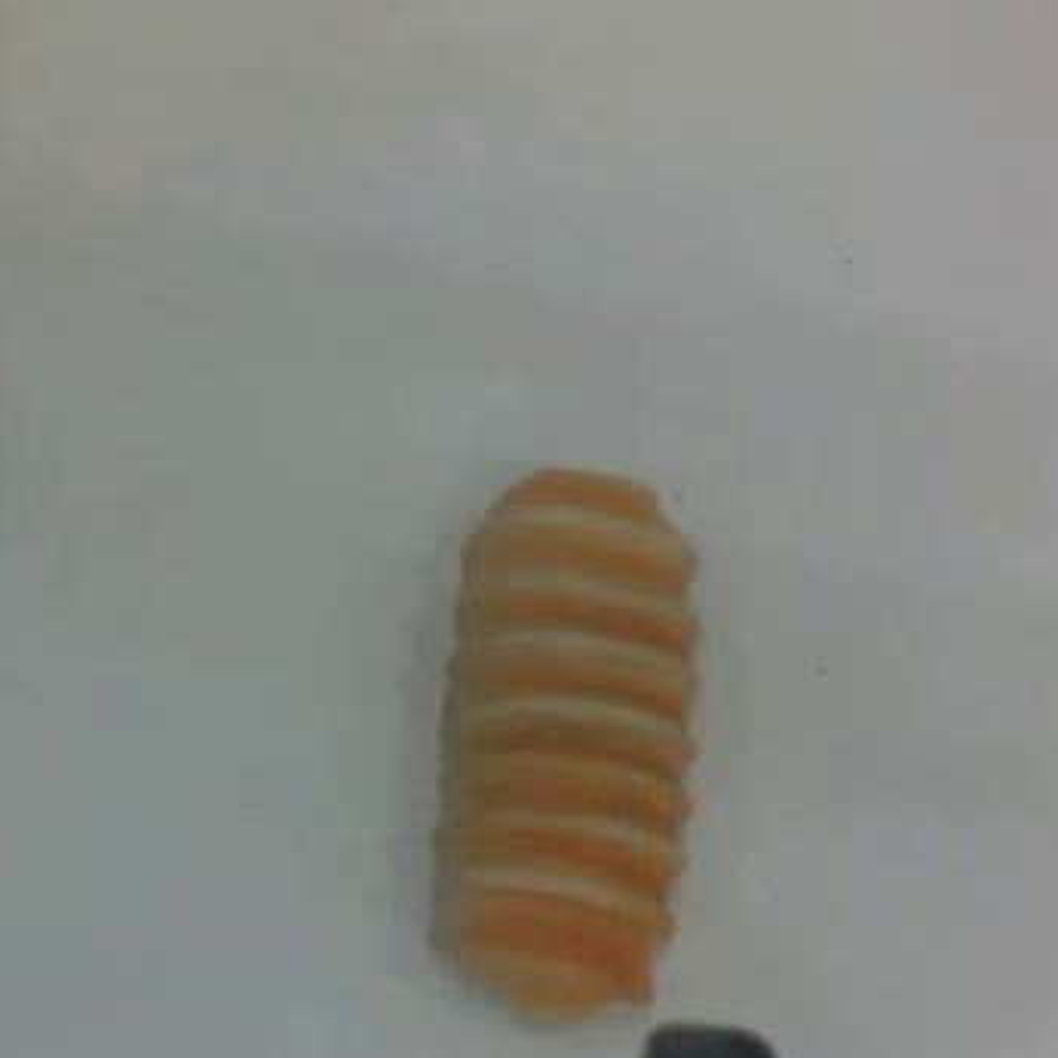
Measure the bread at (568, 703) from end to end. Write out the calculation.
Real size ≈ 15.0 cm
Edges: (551, 1018), (582, 470)
Size in pixels = √((582 - 551)² + (1018 - 470)²) = 549 px
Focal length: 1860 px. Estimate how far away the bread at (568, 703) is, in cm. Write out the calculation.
Distance from the camera = focal length × real size / size in pixels = 1860 × 15.0 / 549 = 50.8 cm
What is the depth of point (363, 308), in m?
0.573
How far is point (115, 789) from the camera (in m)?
0.510
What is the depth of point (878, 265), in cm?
57.3
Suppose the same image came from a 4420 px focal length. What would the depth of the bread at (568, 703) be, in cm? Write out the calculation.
Distance from the camera = focal length × real size / size in pixels = 4420 × 15.0 / 549 = 120.8 cm
